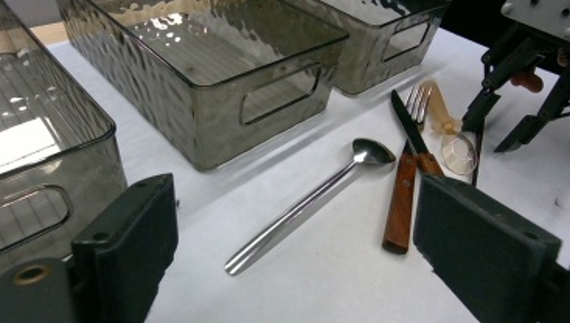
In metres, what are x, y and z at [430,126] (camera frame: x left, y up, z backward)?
(-0.143, 0.034, -0.339)

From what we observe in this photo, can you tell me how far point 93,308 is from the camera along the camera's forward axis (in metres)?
0.063

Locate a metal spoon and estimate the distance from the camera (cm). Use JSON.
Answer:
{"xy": [306, 205], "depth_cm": 24.5}

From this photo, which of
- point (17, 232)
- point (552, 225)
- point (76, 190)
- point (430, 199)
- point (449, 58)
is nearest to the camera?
point (430, 199)

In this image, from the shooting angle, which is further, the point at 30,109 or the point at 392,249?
the point at 30,109

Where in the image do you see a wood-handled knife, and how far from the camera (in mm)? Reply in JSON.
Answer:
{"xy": [404, 208], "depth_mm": 244}

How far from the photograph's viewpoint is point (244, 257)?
0.209 meters

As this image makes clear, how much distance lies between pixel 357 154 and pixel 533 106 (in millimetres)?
261

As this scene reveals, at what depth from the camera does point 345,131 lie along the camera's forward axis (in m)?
0.317

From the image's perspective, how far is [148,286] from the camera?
0.249ft

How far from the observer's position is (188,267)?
0.199 meters

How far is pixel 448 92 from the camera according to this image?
0.394m

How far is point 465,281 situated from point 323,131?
0.238 m

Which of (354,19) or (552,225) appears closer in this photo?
(552,225)

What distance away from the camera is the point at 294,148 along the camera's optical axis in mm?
290

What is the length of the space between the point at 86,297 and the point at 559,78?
34.7 centimetres

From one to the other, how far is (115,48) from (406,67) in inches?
12.40

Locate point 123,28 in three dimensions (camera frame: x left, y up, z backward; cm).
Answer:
(11.9, 9.7, -24.3)

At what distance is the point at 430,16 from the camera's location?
0.373 meters
